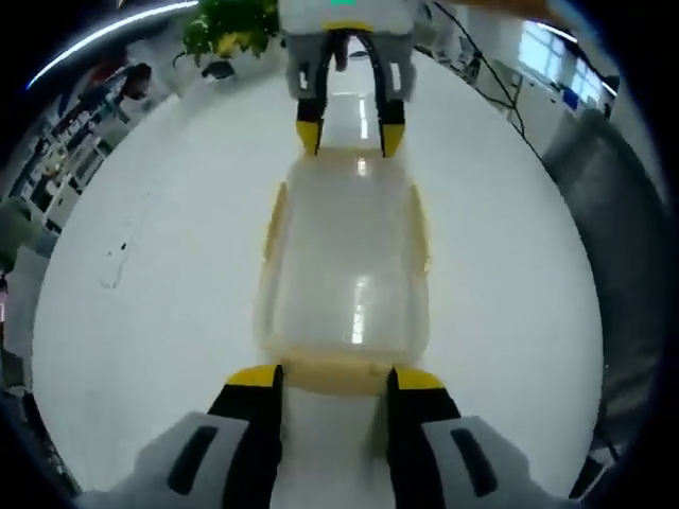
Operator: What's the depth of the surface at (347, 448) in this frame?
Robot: ~10.1 centimetres.
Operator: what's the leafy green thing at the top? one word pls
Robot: Plant
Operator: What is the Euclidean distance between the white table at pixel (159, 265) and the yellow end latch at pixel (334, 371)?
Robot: ~18.8 centimetres.
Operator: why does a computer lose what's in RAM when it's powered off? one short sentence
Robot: RAM is volatile, so it needs power to hold its data.
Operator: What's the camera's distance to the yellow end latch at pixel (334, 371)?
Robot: ~11.2 centimetres.
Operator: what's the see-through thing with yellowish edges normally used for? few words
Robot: Storing food or small items
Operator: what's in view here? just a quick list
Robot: Two grippers, clear container, table, plant, cables
